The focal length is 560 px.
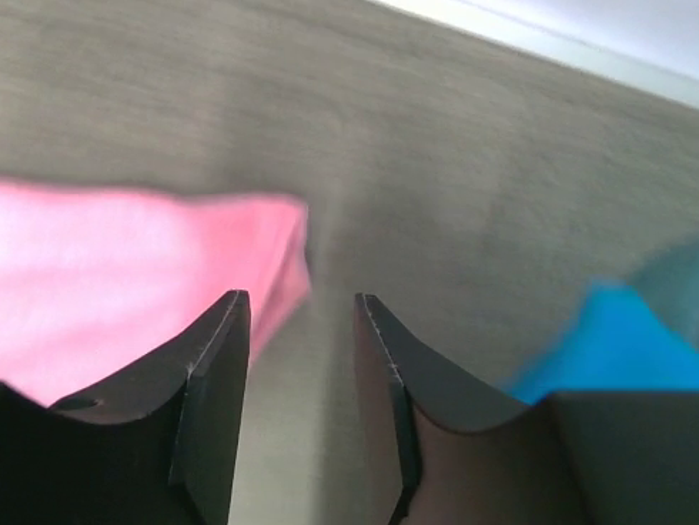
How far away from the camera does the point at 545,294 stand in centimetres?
22.8

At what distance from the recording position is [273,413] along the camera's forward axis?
0.20 metres

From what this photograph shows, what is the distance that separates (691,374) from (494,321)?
10.9 centimetres

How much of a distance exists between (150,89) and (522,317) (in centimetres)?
16.5

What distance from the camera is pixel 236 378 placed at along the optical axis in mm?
121

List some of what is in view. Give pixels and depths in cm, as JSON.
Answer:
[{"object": "pink cloth", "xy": [64, 283], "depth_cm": 18.5}, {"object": "blue cloth", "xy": [621, 340], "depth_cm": 11.9}]

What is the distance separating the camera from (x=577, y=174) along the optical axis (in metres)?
0.23

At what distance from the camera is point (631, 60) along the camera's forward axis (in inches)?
9.29

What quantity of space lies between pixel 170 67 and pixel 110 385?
0.474 ft

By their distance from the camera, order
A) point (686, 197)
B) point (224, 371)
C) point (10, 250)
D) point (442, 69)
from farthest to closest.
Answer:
point (686, 197) > point (442, 69) > point (10, 250) > point (224, 371)

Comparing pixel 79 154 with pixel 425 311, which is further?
pixel 425 311

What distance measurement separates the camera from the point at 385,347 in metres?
0.10

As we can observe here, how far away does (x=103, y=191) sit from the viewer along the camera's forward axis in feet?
0.62

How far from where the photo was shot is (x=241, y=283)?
199mm

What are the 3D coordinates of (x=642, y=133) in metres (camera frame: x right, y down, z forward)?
(0.121, -0.054, 0.237)

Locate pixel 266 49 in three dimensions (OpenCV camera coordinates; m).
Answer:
(-0.031, -0.078, 0.200)
